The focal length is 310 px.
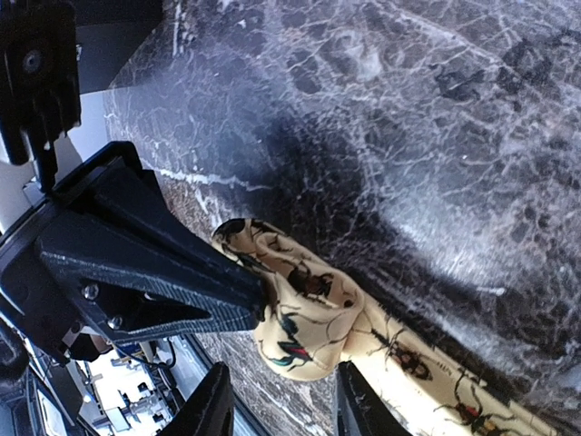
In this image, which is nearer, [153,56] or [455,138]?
[455,138]

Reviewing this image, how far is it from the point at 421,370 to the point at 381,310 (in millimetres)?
26

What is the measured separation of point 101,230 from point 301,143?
0.260 ft

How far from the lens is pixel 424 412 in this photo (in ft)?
0.278

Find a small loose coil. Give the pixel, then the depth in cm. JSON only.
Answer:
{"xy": [309, 313], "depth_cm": 9.2}

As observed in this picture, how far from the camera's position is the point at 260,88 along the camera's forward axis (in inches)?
4.95

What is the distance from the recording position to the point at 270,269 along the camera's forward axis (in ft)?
0.371

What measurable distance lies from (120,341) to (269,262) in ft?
0.254

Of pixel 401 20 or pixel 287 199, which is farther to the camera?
pixel 287 199

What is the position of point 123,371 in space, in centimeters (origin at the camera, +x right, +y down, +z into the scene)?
(-195.5, 189.6, 318.9)

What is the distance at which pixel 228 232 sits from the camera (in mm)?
134

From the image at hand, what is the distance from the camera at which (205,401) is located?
68 mm

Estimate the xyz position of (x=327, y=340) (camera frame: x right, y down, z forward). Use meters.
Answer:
(0.015, 0.039, 0.094)

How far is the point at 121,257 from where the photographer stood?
89 millimetres

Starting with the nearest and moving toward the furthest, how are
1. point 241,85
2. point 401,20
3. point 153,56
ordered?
point 401,20 < point 241,85 < point 153,56

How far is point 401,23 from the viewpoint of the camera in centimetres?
7.0

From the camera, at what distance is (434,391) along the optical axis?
8.2 cm

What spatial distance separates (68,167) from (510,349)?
0.186 metres
